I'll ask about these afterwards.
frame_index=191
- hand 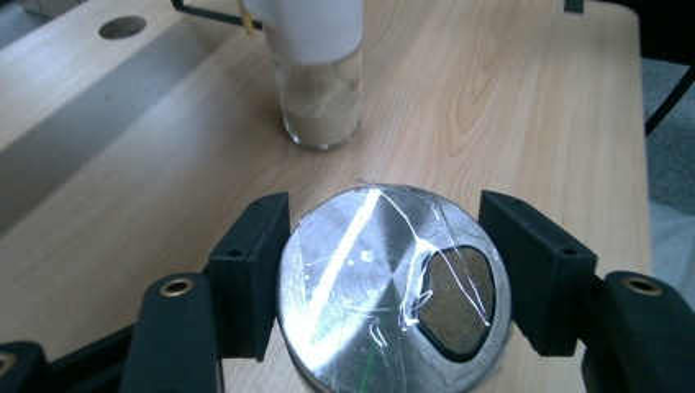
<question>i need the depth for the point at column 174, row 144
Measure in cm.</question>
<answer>Maybe 40.4 cm.</answer>
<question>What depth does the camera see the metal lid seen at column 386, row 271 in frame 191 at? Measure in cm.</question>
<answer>Its depth is about 8.0 cm.</answer>
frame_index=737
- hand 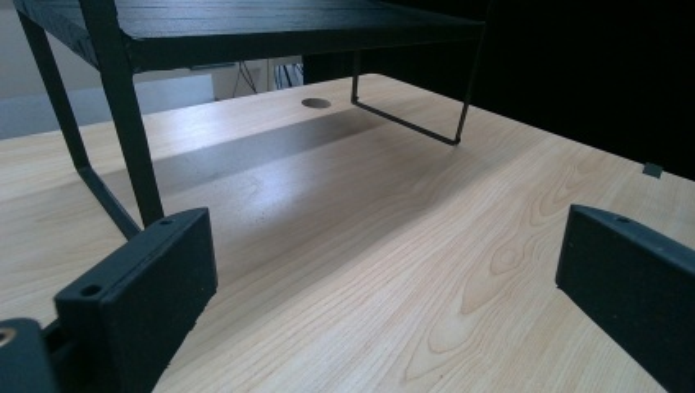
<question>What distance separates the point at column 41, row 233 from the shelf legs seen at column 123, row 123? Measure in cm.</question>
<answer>Looks like 21.4 cm.</answer>
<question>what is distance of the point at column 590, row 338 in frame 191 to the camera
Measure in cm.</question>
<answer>6.9 cm, roughly.</answer>
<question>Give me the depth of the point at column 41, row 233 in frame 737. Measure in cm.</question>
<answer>The camera is 33.8 cm from the point at column 41, row 233 in frame 737.</answer>
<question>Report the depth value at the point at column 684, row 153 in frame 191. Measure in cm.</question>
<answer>About 111.4 cm.</answer>
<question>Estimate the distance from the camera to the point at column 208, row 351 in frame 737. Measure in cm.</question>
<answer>It's roughly 25.6 cm from the lens.</answer>
